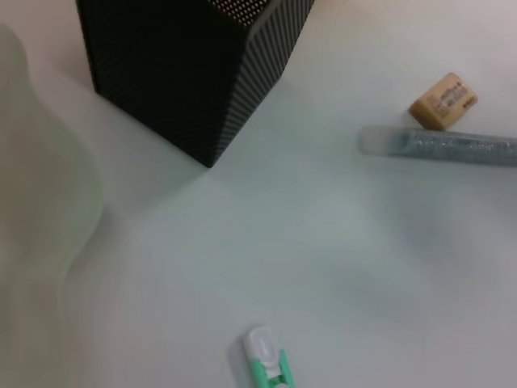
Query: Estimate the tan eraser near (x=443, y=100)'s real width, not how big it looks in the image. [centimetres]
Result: 2.3 cm.
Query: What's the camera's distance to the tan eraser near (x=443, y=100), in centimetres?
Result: 27.9 cm.
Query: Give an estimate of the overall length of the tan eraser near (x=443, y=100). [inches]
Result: 1.5 in.
